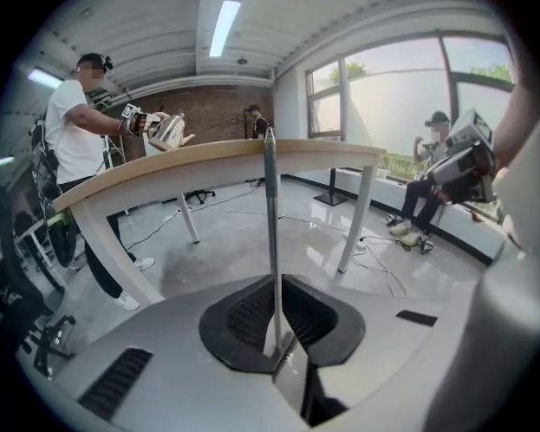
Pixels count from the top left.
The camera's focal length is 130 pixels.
Operator: For this image, is the camera closer to point (302, 134) or not, when compared with point (353, 129)? Yes or no?
Robot: No.
Operator: What is the true 3D distance from point (217, 107) to point (199, 285)? Measure in m.
Robot: It comes to 3.16 metres.
Operator: Find the depth of point (295, 219). Measure in m.
Robot: The depth is 1.29 metres.
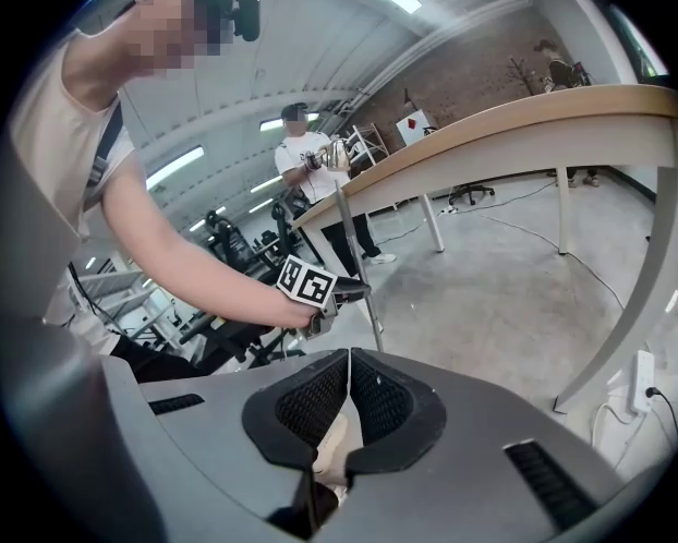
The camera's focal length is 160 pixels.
Operator: For this image, is the camera closer to point (329, 336) or not, when compared with point (324, 276)? Yes or no?
Robot: No.
Operator: What is the true 3D distance from point (305, 166) to point (295, 176)? Measure in m.
Robot: It comes to 0.09 metres.
Operator: Find the depth of point (410, 123). Measure in m.
Robot: The depth is 1.76 metres.
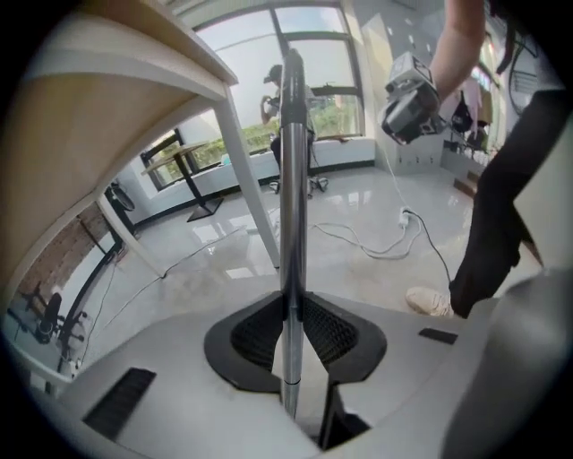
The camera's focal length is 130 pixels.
Operator: For this image, is the camera closer to point (191, 138) or not, when compared with point (189, 296)? Yes or no?
Robot: No.
Operator: What is the true 3D distance from point (338, 136) to point (342, 149)? Measure in m.
Robot: It comes to 0.32 metres.
Operator: Find the depth of point (338, 136). Measure in m.
Robot: The depth is 1.42 metres.
